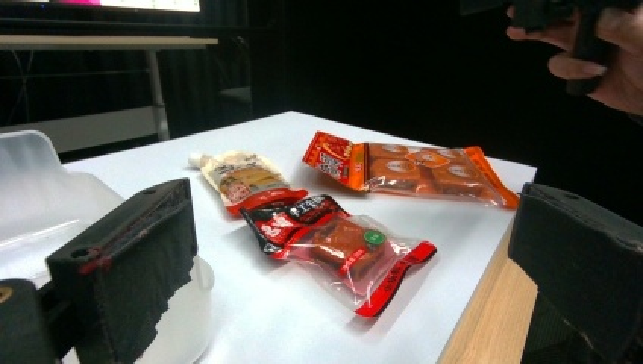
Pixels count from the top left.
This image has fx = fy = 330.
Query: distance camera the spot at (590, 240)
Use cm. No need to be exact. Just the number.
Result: 7
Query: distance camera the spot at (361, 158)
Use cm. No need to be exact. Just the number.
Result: 45
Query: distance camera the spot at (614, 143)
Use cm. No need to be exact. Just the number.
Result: 86
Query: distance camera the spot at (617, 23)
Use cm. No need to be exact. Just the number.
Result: 25
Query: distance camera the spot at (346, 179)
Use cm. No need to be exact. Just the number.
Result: 41
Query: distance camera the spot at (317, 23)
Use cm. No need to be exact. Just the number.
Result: 141
